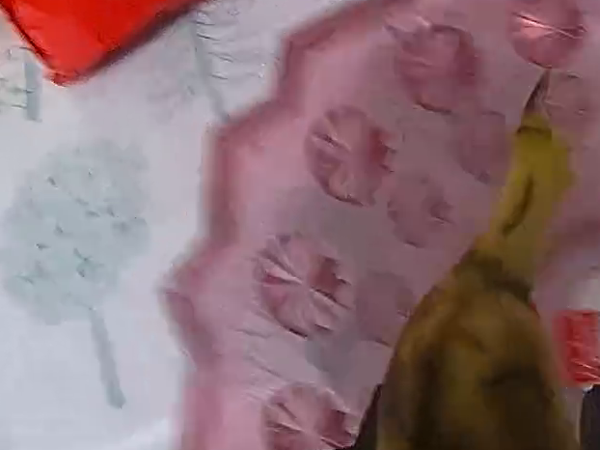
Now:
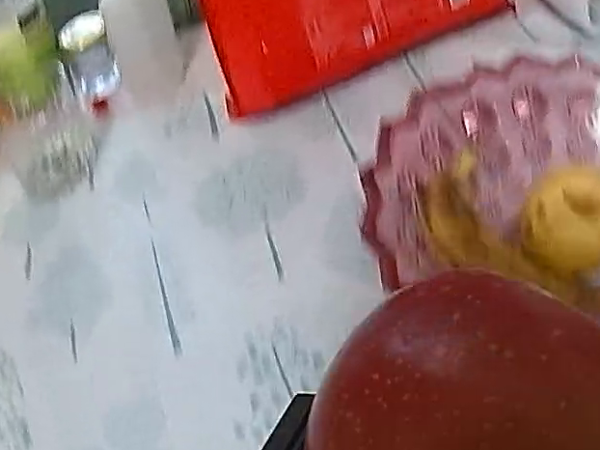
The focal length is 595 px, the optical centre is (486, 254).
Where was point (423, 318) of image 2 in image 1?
moved
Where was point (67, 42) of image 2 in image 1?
out of view
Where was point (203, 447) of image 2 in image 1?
out of view
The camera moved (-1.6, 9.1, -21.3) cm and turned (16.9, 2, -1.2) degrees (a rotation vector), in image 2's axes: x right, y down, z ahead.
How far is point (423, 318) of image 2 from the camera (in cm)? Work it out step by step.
In image 1: it moved, so can't triangulate
Depth by eye ≈ 8.9 cm
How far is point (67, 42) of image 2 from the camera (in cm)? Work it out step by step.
In image 1: out of view, so can't triangulate
Depth by eye ≈ 42.6 cm
